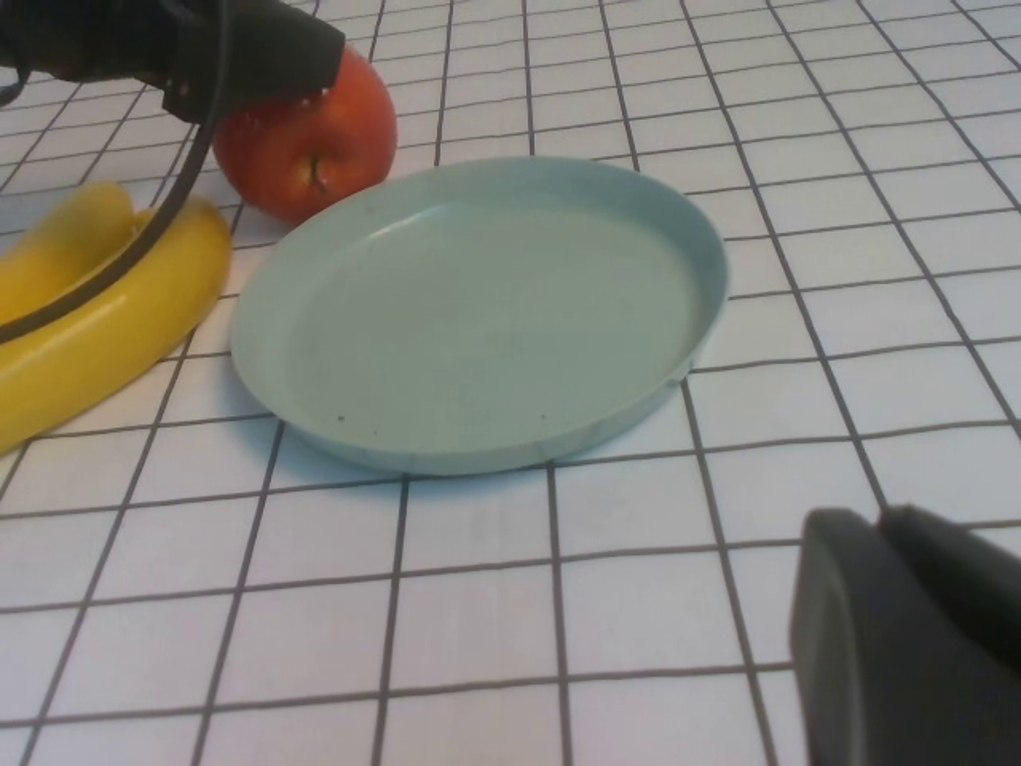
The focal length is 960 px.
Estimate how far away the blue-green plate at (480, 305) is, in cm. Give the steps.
Actual size ~ 19.2 cm
Edges: (231, 356), (728, 278)
Size in the image = sqrt((728 - 231)**2 + (356 - 278)**2) = 503 px
Distance = focal length * actual size / size in the image = 960 * 19.2 / 503 = 36.6 cm
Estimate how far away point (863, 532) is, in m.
0.11
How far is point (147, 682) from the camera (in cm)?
28.7
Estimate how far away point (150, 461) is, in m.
0.36
